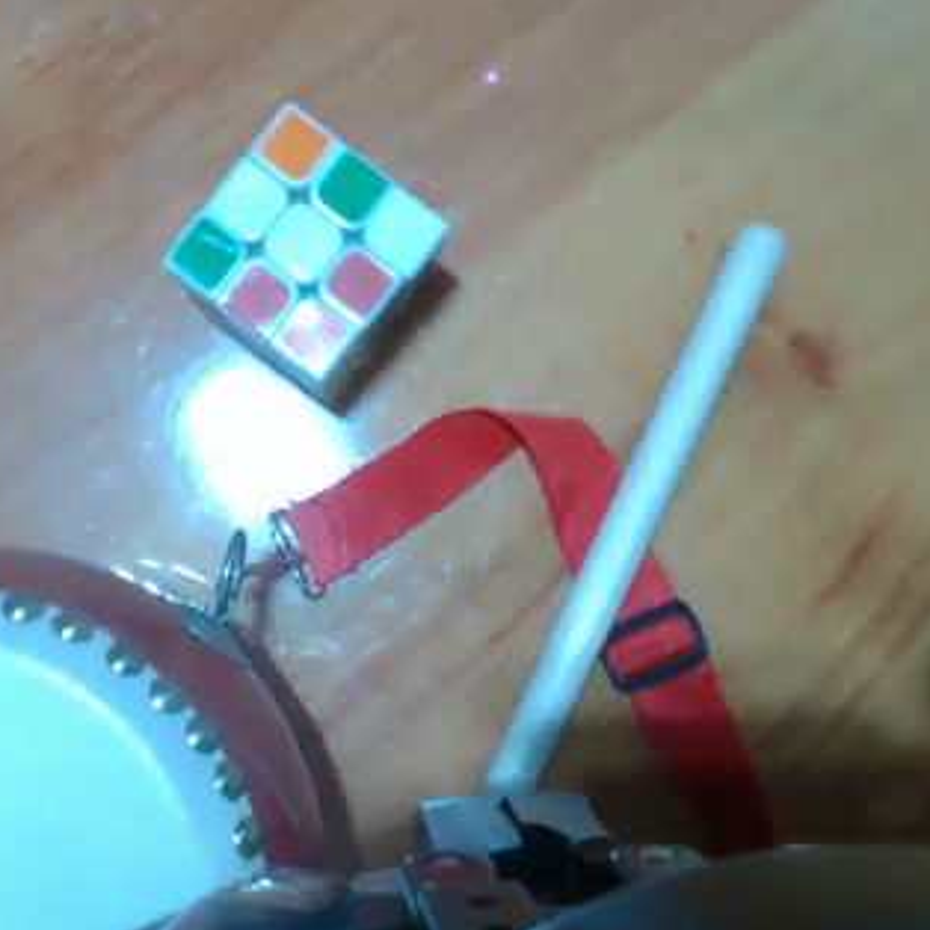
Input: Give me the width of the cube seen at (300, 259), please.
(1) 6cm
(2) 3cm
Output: 1
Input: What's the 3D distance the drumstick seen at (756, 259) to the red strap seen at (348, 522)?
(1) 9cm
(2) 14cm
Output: 2
